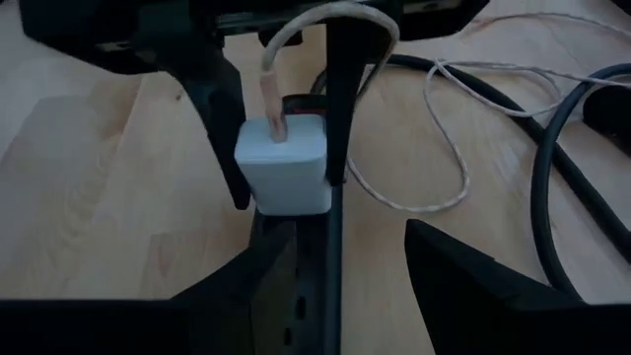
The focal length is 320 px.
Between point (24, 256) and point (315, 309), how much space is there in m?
0.18

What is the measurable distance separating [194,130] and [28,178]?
0.12m

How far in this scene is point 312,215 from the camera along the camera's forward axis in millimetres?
175

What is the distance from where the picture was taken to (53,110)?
0.26m

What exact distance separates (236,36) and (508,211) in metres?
0.29

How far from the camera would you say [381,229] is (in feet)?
0.66

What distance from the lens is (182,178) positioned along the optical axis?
0.22 m

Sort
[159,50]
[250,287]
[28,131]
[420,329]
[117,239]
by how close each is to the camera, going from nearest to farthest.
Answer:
1. [250,287]
2. [159,50]
3. [420,329]
4. [117,239]
5. [28,131]

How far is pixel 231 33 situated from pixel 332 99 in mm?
59

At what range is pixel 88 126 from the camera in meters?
0.25

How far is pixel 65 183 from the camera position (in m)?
0.22

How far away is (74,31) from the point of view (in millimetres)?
128

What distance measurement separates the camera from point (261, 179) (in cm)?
15.6

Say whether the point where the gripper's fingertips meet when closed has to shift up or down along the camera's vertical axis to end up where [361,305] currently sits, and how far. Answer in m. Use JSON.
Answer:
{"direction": "down", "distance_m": 0.050}

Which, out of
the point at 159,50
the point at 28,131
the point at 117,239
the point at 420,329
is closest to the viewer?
the point at 159,50

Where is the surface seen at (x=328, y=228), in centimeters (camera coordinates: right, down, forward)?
(0.5, 2.7, 17.4)

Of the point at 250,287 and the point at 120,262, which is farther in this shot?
the point at 120,262

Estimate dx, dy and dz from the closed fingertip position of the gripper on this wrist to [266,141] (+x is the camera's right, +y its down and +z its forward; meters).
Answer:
(-0.035, -0.036, 0.042)

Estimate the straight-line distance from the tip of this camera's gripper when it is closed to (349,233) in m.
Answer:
0.09

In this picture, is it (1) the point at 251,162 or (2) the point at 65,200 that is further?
(2) the point at 65,200

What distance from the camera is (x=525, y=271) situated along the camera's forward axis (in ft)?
0.60

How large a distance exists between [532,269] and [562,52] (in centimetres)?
24.5

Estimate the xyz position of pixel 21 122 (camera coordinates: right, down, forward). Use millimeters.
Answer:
(-241, -46, 255)

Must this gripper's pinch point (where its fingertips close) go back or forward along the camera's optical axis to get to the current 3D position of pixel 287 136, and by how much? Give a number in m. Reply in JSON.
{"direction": "forward", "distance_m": 0.042}

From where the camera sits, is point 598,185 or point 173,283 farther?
point 598,185

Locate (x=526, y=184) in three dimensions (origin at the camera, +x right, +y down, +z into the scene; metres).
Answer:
(0.144, 0.004, 0.219)

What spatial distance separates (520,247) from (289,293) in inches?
6.52
